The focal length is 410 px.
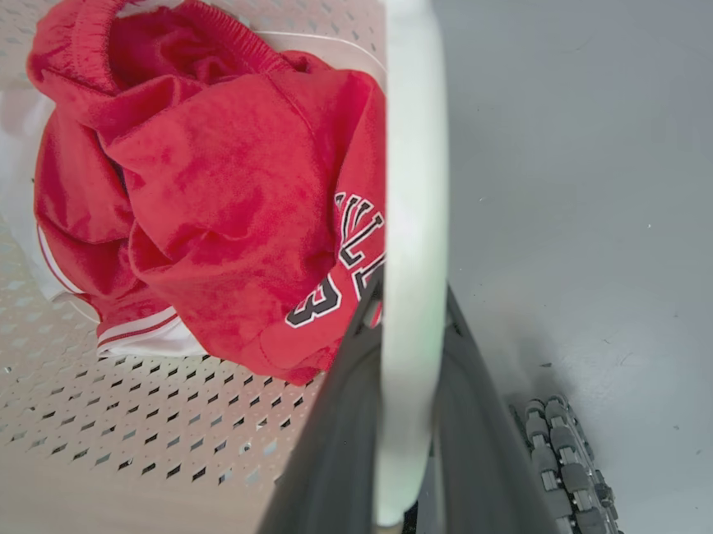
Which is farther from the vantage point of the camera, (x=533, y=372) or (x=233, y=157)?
(x=533, y=372)

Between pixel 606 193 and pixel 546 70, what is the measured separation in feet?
0.473

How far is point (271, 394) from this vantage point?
229 mm

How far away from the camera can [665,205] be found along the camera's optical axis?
0.383 metres

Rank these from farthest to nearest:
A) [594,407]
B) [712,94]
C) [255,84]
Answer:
1. [594,407]
2. [712,94]
3. [255,84]

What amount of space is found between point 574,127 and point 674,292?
8.16 inches

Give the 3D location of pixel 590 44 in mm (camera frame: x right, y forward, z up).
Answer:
(236, 376, 226)

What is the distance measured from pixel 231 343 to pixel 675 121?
1.474ft

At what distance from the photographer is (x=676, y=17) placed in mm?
345

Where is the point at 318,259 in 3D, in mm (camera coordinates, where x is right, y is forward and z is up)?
(-17, 191, 4)

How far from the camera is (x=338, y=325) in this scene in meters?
0.183

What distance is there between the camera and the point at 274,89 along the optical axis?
7.27 inches

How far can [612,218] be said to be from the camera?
0.404 m

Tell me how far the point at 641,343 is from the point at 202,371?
1.443 ft

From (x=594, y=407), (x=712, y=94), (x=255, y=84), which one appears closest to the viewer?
(x=255, y=84)

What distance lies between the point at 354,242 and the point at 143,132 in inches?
4.19

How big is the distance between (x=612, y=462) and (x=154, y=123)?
22.21 inches

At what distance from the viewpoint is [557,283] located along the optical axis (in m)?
0.439

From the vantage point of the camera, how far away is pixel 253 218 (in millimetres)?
189

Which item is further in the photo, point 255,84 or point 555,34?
point 555,34

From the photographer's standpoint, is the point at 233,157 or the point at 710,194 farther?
the point at 710,194

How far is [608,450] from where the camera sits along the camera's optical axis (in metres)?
0.458

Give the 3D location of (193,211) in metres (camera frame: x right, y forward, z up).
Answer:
(-0.072, 0.187, 0.025)
